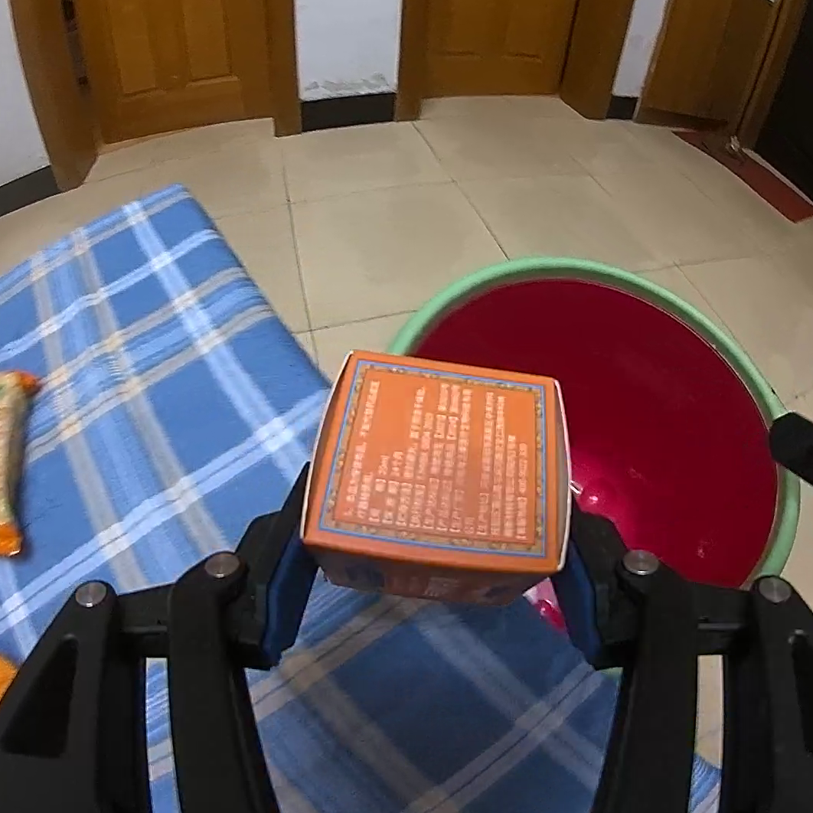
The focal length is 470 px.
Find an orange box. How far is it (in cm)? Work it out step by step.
Pixel: (442, 468)
Edge pixels: (315, 448), (570, 486)
Apparent size = √((570 - 315)² + (486 - 448)²) = 258 px
Physical size ≈ 5.0 cm
Distance = focal length · physical size / apparent size = 470 · 5.0 / 258 = 9.1 cm
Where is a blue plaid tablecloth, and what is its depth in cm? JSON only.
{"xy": [136, 345], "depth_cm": 21.1}
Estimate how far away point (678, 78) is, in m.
1.791
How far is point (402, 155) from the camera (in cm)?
147.0
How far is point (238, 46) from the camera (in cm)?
138.0
